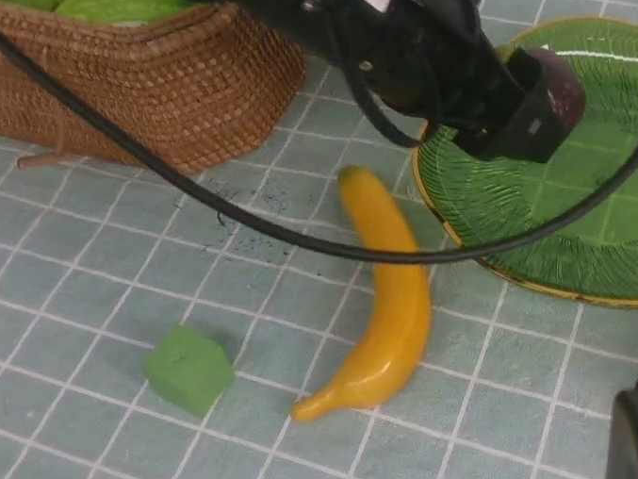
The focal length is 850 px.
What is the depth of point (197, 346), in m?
0.502
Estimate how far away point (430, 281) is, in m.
0.552
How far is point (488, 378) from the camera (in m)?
0.505
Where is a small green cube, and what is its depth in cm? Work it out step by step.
Position in the image: (188, 368)
Edges: (158, 344), (221, 394)
Size in the image = √((221 - 158)² + (394 - 344)²) = 80 px
Physical size ≈ 4.7 cm
Depth = focal length × physical size / size in the image = 850 × 4.7 / 80 = 49.9 cm
